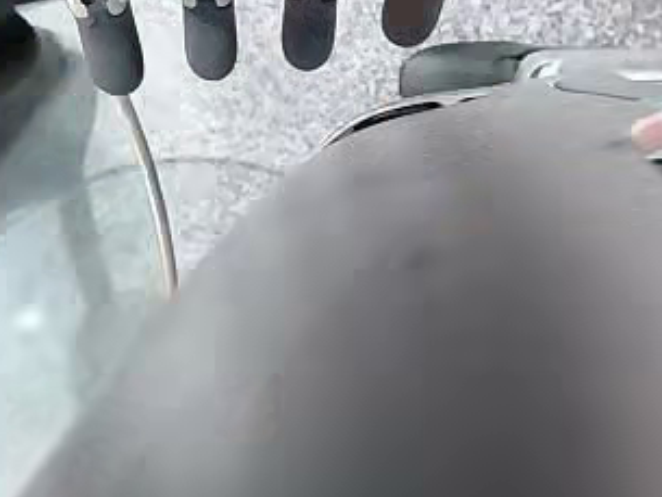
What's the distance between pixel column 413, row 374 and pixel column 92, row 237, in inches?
26.3 in.
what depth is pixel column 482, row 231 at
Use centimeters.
13.4 cm.
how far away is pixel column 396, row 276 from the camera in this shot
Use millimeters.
121 mm.
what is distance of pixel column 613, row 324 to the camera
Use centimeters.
10.6 cm.
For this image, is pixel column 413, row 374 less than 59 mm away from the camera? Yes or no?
No.
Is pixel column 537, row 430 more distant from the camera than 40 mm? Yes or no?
Yes.
